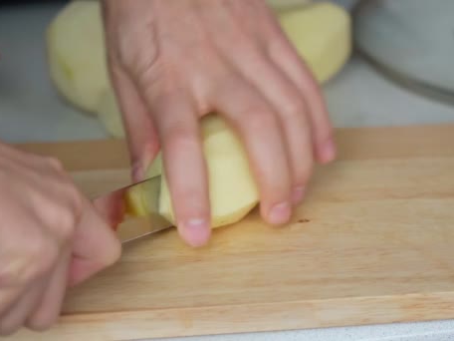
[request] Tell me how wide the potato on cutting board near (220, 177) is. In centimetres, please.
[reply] 6.3 cm.
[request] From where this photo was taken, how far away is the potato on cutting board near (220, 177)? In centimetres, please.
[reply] 58.6 cm.
